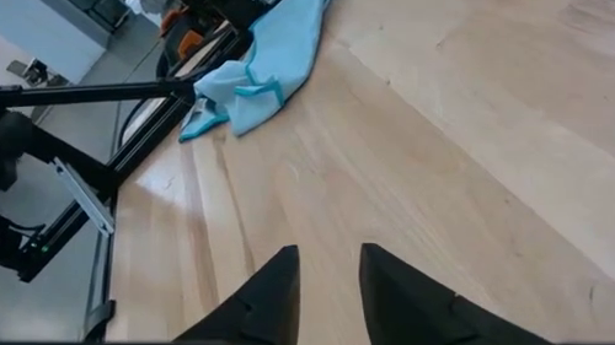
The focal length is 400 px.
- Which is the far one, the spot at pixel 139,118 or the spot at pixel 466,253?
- the spot at pixel 139,118
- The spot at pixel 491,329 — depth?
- 6.1 centimeters
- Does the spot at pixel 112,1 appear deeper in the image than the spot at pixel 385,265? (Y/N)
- Y
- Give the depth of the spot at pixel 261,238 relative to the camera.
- 35.9 centimeters
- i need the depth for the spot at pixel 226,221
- 41.0 centimeters
